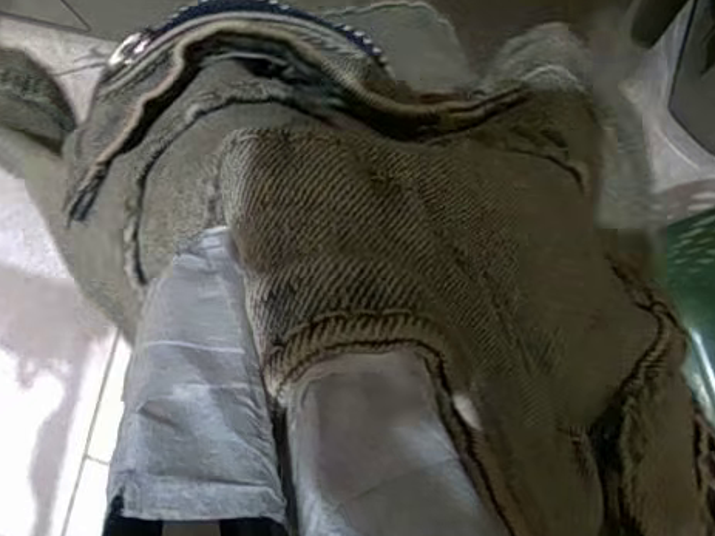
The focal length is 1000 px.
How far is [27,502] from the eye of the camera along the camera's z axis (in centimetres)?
88.2

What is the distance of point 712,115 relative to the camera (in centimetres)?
82.0

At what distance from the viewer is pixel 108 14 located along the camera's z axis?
80.8 cm

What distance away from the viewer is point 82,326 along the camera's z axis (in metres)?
0.893

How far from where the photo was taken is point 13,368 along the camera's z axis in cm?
89.4

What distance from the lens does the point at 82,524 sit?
2.878ft
